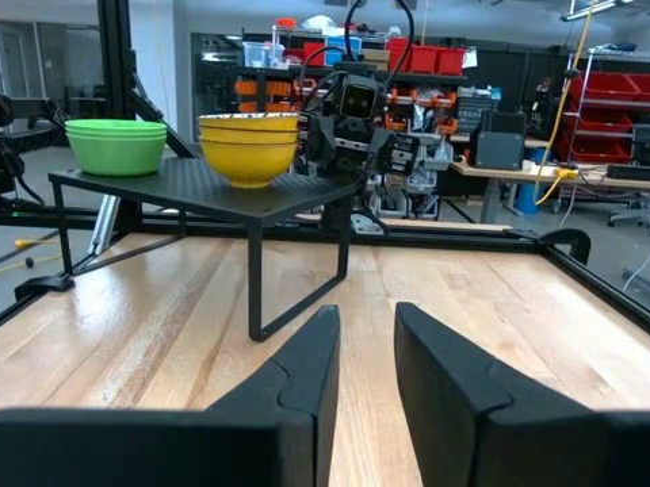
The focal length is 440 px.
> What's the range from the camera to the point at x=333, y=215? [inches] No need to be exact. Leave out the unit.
25
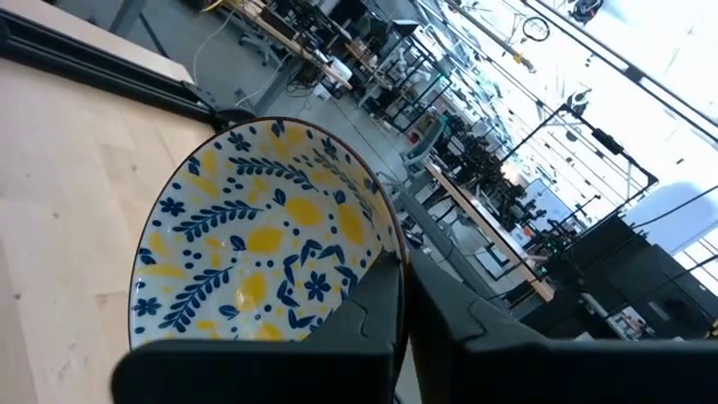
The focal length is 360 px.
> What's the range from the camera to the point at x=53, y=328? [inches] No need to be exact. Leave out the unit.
10
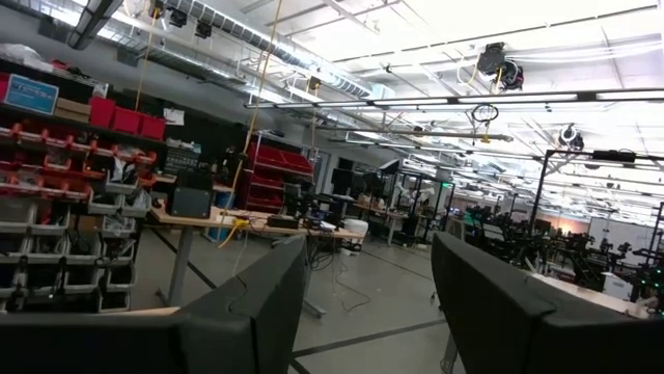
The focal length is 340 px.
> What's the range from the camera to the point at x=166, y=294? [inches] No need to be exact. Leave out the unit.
104
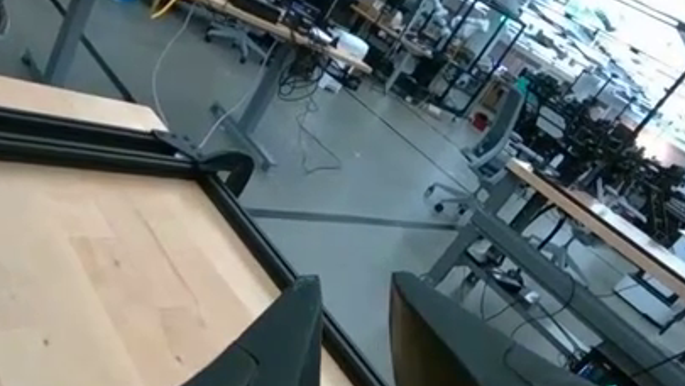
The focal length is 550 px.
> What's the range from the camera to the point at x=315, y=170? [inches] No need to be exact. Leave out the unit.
140
